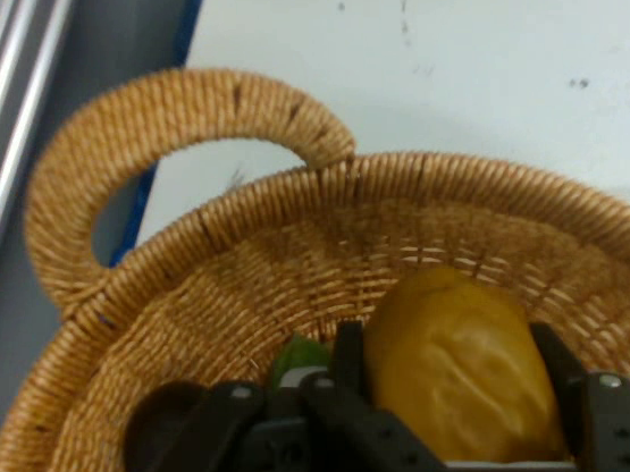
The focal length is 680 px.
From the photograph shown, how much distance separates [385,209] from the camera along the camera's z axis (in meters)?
0.23

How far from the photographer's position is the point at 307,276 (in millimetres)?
261

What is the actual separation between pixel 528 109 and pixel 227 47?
15.0 cm

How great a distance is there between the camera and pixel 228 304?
10.27 inches

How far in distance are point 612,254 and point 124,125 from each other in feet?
0.51

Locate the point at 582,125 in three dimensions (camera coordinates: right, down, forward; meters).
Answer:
(0.119, -0.049, 0.304)

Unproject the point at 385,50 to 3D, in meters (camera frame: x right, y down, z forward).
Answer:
(0.034, -0.089, 0.330)

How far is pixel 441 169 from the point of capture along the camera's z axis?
213mm

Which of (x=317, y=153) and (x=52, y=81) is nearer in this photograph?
(x=317, y=153)

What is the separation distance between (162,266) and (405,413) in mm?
107

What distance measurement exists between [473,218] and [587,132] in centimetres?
10.7

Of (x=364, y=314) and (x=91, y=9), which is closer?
(x=364, y=314)

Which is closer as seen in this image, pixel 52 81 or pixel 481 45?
pixel 481 45

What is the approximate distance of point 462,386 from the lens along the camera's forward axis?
0.15 metres

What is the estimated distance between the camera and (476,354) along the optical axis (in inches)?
6.17

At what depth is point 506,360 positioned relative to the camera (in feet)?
0.51

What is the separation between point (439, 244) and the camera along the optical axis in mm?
245

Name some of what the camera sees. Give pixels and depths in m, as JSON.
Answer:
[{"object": "yellow-orange rounded fruit", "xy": [460, 364], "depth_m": 0.157}]
